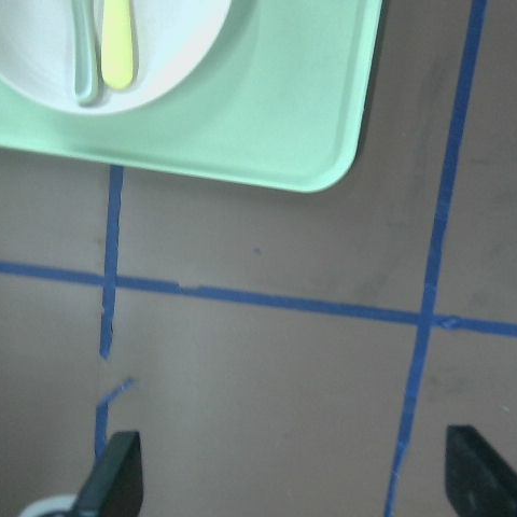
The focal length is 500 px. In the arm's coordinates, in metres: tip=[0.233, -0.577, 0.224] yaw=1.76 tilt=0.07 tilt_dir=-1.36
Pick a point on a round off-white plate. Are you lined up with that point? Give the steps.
Round off-white plate: pixel (22, 38)
Spot straight below the gripper: (290, 304)
Error right in the image ≈ -0.185 m
Error up in the image ≈ 0.198 m
Image right, in the arm's axes = (cos(yaw), sin(yaw)) = (cos(1.76), sin(1.76)) = (-0.188, 0.982)
Image up, in the arm's axes = (-sin(yaw), cos(yaw)) = (-0.982, -0.188)
Move = error right × image right + error up × image up = -0.185 × (-0.188, 0.982) + 0.198 × (-0.982, -0.188) = (-0.160, -0.219) m
Target = tip + move = (0.233, -0.577) + (-0.160, -0.219) = (0.073, -0.796) m
Length of the move = √((-0.160)² + (-0.219)²) = 0.271 m
Lined up (within 0.02 m)? 0.271 ≥ 0.02, so no
